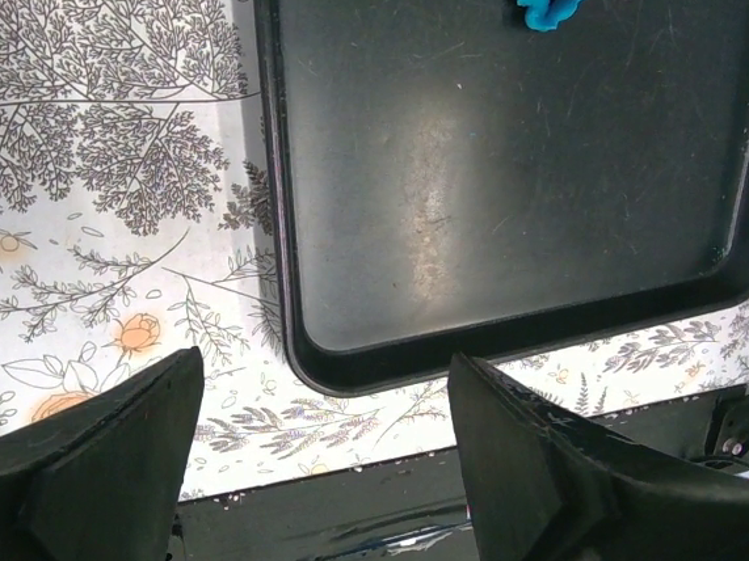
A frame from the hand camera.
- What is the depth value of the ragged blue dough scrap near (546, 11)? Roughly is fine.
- ~28 centimetres
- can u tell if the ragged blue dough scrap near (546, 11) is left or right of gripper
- right
